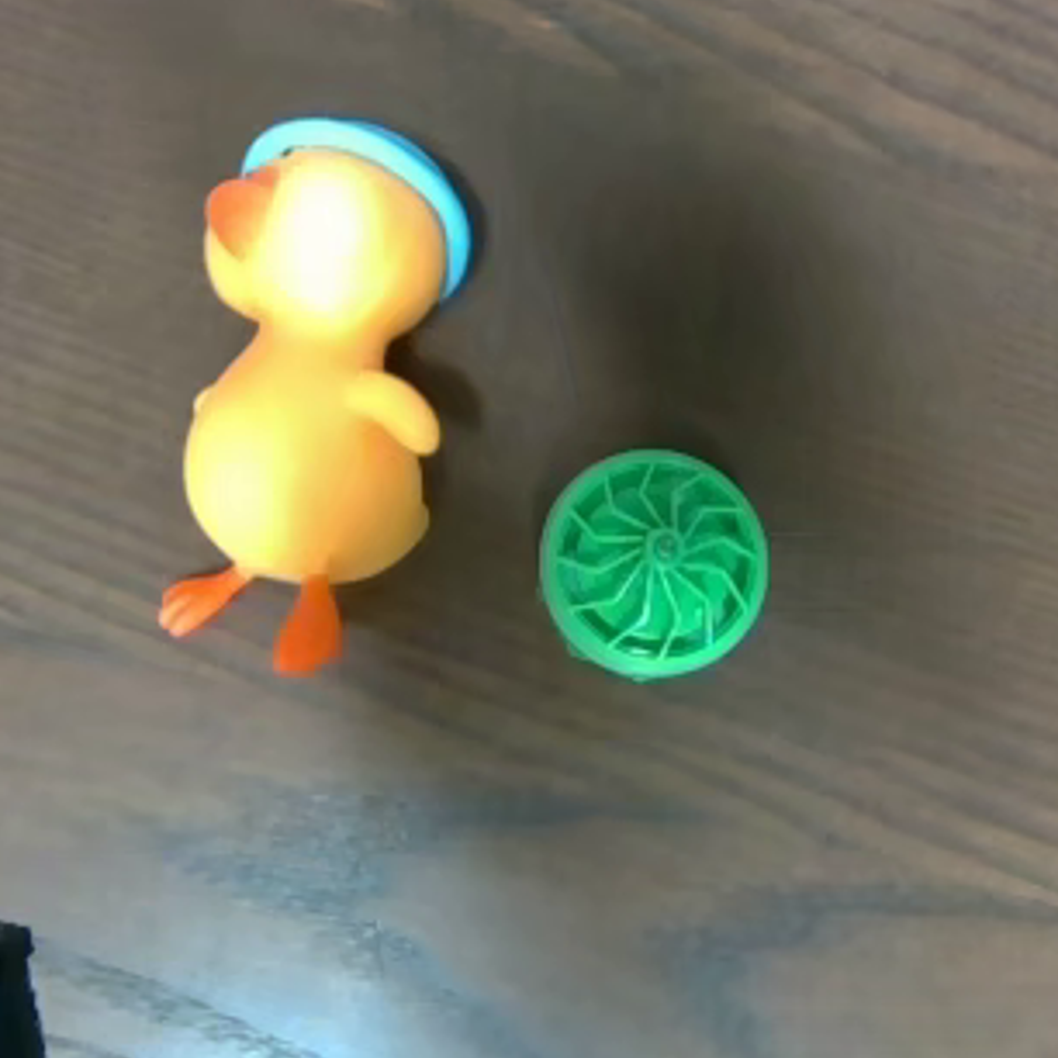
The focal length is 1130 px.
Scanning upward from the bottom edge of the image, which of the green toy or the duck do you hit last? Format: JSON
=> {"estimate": "the duck"}
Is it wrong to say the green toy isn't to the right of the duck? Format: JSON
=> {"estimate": "yes"}
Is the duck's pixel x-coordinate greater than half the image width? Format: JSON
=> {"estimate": "no"}
